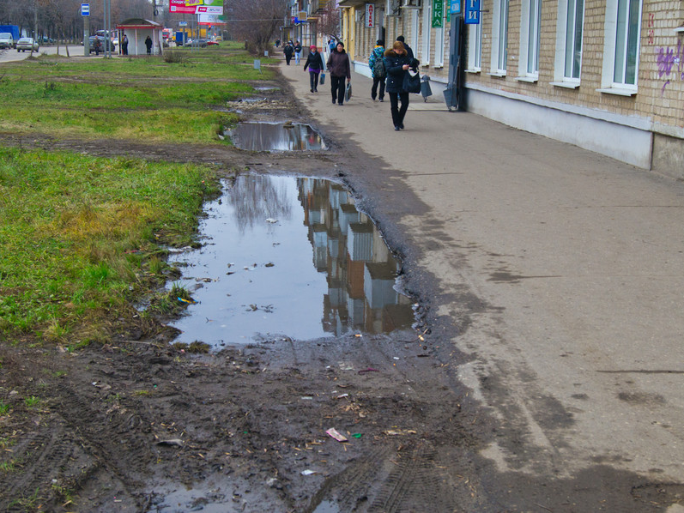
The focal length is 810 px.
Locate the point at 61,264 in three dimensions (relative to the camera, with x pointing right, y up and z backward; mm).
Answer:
(-2228, -65, -6436)

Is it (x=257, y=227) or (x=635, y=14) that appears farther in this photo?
(x=635, y=14)

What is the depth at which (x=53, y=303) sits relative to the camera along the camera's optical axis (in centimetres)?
559

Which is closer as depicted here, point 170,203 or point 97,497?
point 97,497

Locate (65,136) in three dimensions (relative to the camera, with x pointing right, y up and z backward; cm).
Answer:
(-517, 224, -1517)

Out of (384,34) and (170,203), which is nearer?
(170,203)

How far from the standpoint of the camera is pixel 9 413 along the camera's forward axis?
12.5 ft

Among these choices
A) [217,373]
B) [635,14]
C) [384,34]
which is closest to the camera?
[217,373]

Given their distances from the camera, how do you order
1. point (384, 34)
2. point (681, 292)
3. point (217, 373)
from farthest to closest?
1. point (384, 34)
2. point (681, 292)
3. point (217, 373)

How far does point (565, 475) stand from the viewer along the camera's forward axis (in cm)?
344

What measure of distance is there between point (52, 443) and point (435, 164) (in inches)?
364

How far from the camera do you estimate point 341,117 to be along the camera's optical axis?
19.7 m

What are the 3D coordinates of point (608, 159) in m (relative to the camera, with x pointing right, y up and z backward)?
(4.15, 1.50, -12.62)

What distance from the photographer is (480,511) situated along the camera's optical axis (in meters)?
3.18

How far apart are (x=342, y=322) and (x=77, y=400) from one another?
6.70 ft

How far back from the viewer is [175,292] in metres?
5.98

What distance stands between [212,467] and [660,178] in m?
8.99

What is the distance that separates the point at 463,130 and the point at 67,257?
11.7 metres

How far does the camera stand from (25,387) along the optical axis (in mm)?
4163

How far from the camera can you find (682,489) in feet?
10.9

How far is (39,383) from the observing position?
13.9 feet

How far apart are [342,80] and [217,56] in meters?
46.5

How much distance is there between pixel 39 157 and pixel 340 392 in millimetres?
8873
